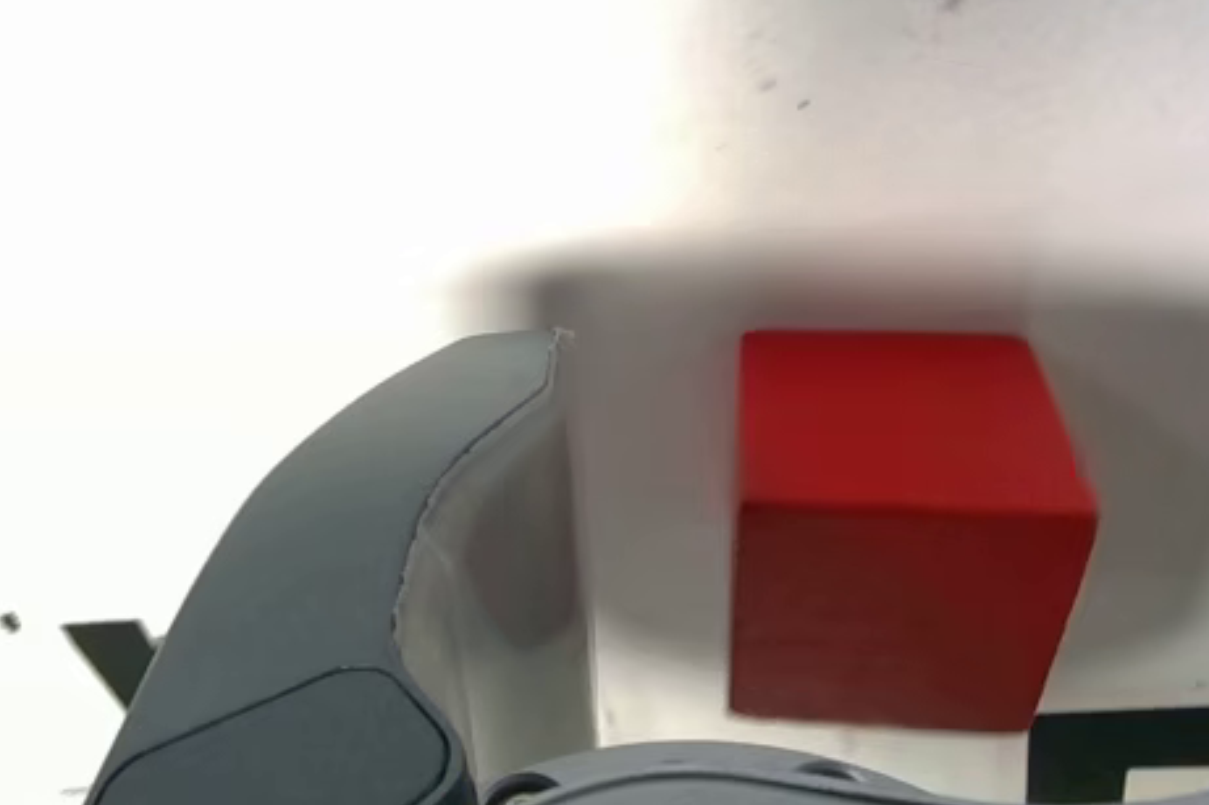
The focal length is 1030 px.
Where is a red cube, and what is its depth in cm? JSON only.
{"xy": [919, 512], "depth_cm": 11.3}
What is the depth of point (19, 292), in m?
0.165
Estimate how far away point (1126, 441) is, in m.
0.152
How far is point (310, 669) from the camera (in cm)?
7.5
